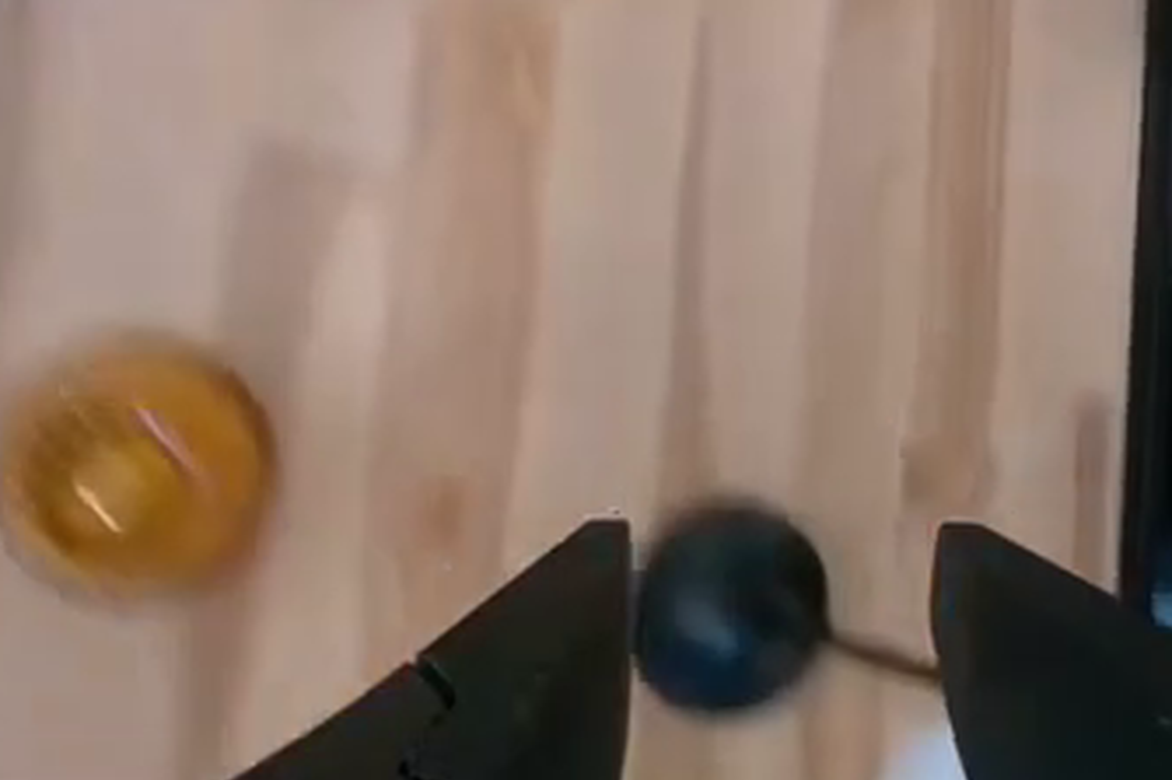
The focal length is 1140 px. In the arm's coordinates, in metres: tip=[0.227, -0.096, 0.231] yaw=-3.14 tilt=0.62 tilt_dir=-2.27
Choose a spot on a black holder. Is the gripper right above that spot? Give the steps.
Black holder: at (729, 610)
Going straight down, the gripper lands at: (386, 521)
Gap right in the image ≈ 0.099 m
Gap up in the image ≈ -0.027 m
Image right, in the arm's axes = (cos(yaw), sin(yaw)) = (cos(-3.14), sin(-3.14)) = (-1.000, -0.002)
Image up, in the arm's axes = (-sin(yaw), cos(yaw)) = (0.002, -1.000)
Move = gap right × image right + gap up × image up = 0.099 × (-1.000, -0.002) + (-0.027) × (0.002, -1.000) = (-0.099, 0.027) m
Goal = tip + move = (0.227, -0.096) + (-0.099, 0.027) = (0.128, -0.069) m
Length of the move = √((-0.099)² + 0.027²) = 0.103 m
Lined up (within 0.02 m)? 0.103 ≥ 0.02, so no
